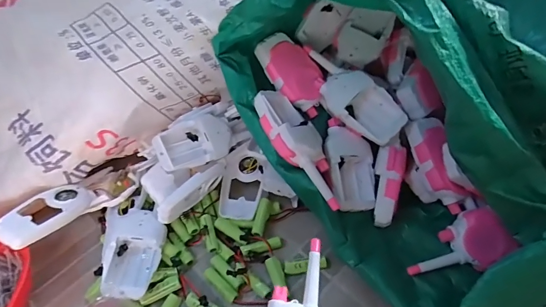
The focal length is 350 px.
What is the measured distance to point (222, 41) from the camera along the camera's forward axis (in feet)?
1.353

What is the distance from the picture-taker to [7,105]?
1.537ft

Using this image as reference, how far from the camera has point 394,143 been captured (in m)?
0.433

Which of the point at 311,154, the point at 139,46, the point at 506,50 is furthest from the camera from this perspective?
the point at 139,46

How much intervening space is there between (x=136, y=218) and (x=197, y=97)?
0.608 ft

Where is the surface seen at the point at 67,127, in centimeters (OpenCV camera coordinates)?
(-26.5, -3.4, 44.7)

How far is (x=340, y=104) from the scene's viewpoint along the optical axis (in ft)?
1.435

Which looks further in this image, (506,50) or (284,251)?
(284,251)

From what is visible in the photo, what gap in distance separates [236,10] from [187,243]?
0.972 feet

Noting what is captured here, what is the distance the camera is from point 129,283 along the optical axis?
1.317 ft

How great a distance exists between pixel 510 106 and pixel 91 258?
0.525 metres

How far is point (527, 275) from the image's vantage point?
312mm

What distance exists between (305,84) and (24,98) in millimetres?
373

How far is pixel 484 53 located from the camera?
318 mm

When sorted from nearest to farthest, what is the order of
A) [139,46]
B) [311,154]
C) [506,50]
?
[506,50]
[311,154]
[139,46]

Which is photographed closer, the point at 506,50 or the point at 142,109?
the point at 506,50

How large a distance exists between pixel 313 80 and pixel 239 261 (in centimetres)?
25.3

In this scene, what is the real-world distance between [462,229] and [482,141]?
0.454 ft

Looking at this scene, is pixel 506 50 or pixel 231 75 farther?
pixel 231 75

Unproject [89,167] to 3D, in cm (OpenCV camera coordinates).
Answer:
(-25.3, 2.0, 47.6)

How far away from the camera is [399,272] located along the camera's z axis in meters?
0.401

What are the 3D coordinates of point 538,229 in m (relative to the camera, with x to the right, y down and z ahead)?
(0.255, 0.073, 0.332)

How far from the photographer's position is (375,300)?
0.398 m
